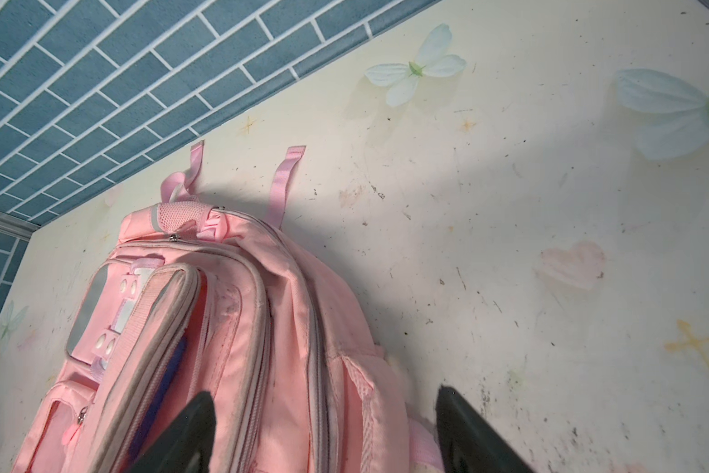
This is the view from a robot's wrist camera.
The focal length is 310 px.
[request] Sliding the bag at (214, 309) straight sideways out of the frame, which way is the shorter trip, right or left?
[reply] left
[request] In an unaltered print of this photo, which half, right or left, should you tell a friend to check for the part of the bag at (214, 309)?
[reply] left
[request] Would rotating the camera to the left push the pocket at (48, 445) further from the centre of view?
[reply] no
